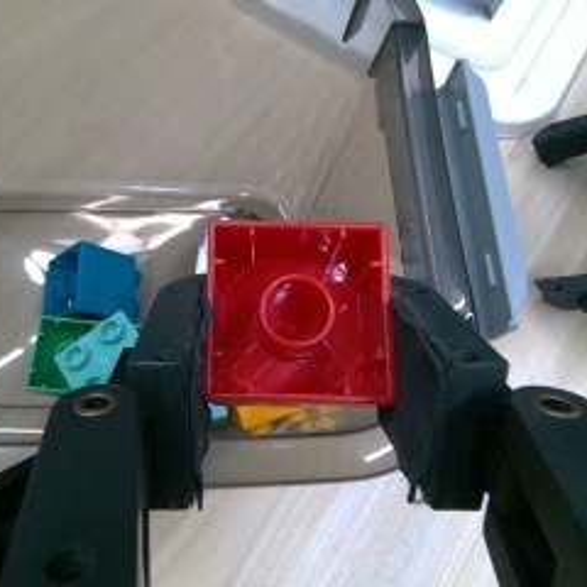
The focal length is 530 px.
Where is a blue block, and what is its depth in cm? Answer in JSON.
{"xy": [94, 275], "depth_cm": 23.0}
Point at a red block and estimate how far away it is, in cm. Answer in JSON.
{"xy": [299, 282], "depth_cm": 9.7}
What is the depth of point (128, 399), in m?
0.07
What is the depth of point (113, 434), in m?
0.07
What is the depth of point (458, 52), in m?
0.31
